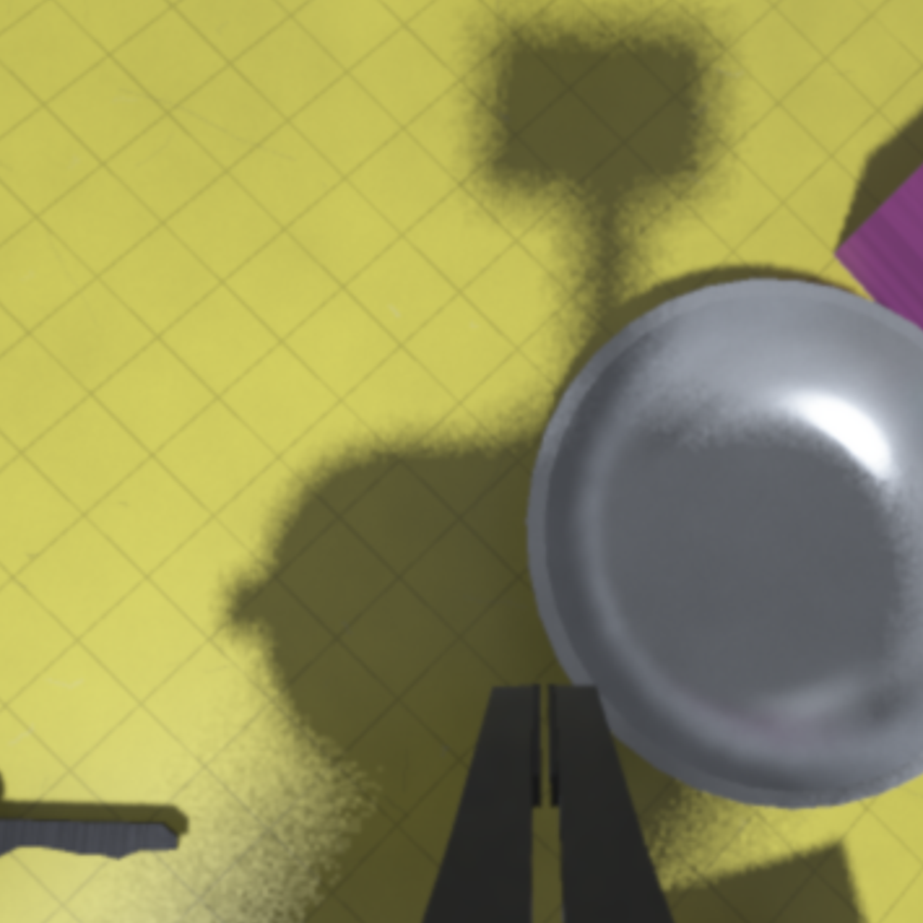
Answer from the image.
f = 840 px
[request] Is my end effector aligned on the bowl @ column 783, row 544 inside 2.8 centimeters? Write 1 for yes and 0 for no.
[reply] 0
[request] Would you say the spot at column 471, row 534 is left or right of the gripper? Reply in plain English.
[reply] From the hand's current position, the spot at column 471, row 534 is to the left.
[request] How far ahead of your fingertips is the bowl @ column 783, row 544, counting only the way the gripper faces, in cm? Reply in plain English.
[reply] The forward offset of the bowl @ column 783, row 544 from the gripper's fingertips along the tool axis is 5.1 centimeters.
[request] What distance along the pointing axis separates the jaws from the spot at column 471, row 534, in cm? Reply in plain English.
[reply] Only counting the approach direction, the spot at column 471, row 534 is forward of the fingertip plane by 4.9 centimeters.
